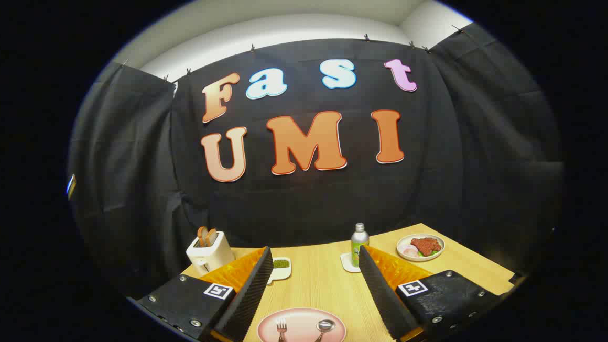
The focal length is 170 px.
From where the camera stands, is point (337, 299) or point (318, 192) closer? point (337, 299)
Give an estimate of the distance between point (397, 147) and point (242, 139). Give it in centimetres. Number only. 77.9
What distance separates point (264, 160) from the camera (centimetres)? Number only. 81.6
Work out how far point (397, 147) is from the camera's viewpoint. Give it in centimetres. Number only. 75.2
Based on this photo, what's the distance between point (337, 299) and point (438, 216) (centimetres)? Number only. 79.3
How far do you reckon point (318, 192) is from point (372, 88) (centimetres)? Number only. 68.6
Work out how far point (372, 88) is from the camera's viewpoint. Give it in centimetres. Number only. 75.9
